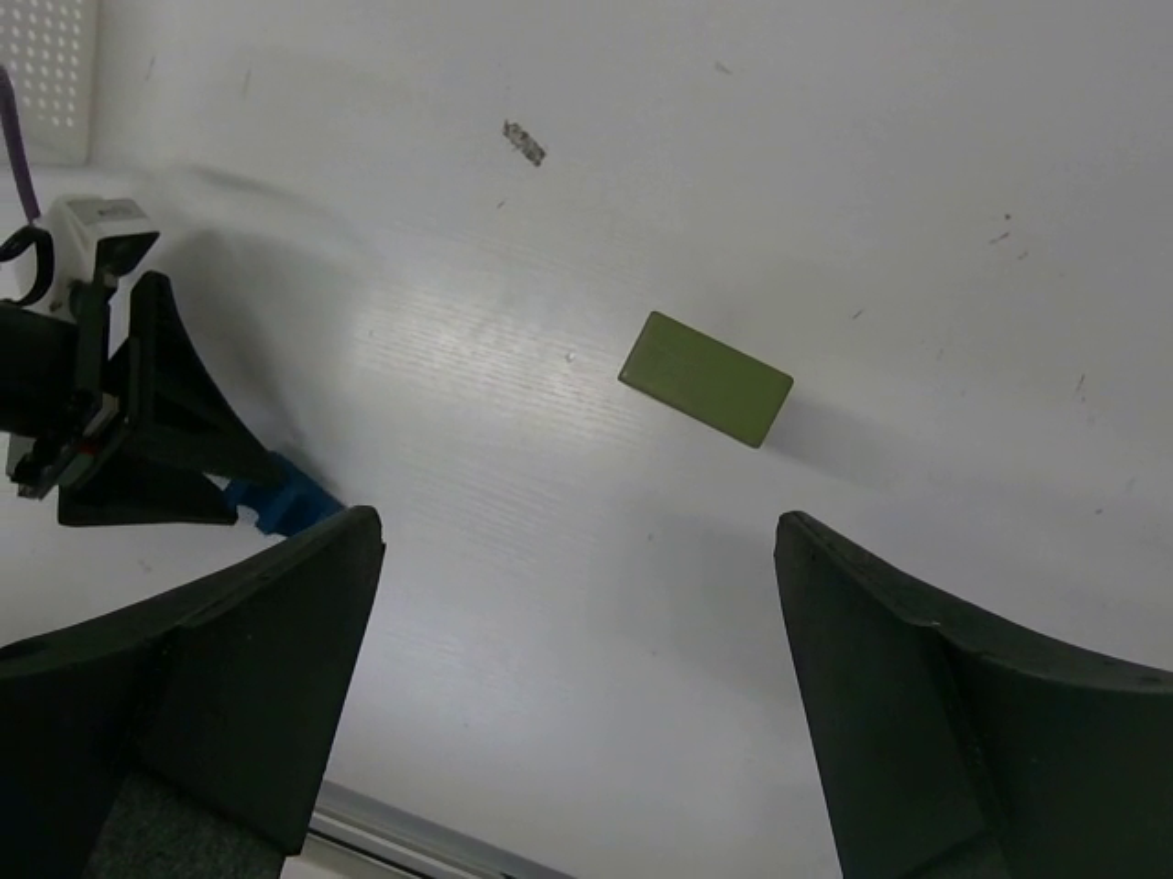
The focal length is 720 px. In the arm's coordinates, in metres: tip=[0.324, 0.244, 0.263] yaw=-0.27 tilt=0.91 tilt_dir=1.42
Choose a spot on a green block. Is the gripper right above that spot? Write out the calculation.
Green block: pixel (682, 367)
Going straight down, the gripper lands at: (663, 485)
Offset right in the picture ≈ 0.016 m
Offset up in the picture ≈ 0.048 m
Picture right, in the arm's axes = (cos(yaw), sin(yaw)) = (cos(-0.27), sin(-0.27)) = (0.964, -0.267)
Picture up, in the arm's axes = (-sin(yaw), cos(yaw)) = (0.267, 0.964)
Move = offset right · picture right + offset up · picture up = 0.016 · (0.964, -0.267) + 0.048 · (0.267, 0.964) = (0.028, 0.042) m
New position = tip + move = (0.324, 0.244) + (0.028, 0.042) = (0.352, 0.286) m
Length of the move = √(0.028² + 0.042²) = 0.050 m
Lined up (within 0.02 m)? 0.050 ≥ 0.02, so no
